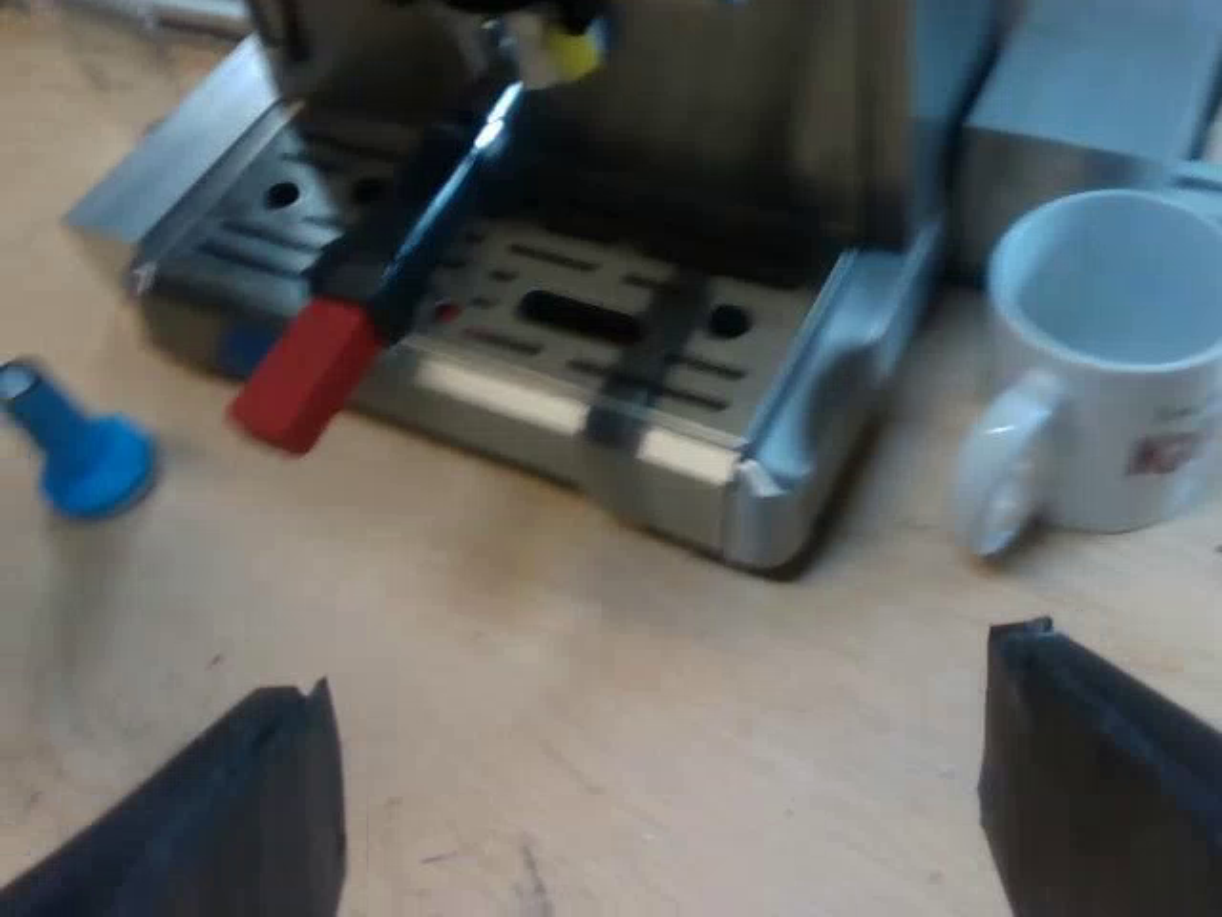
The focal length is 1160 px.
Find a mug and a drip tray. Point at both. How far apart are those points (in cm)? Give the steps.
Mug: at (1117, 373), depth: about 35.8 cm
Drip tray: at (573, 363), depth: about 44.3 cm
Offset across the image: about 17.0 cm
Depth offset = 44.3 - 35.8 = 8.5 cm
Total distance = sqrt(offset across the image^2 + depth offset^2) = sqrt(17.0^2 + 8.5^2) = 19.0 cm
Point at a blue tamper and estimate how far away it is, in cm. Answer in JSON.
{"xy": [77, 453], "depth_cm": 49.0}
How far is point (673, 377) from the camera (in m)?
0.431
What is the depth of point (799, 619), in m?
0.429
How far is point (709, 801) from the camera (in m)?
0.396
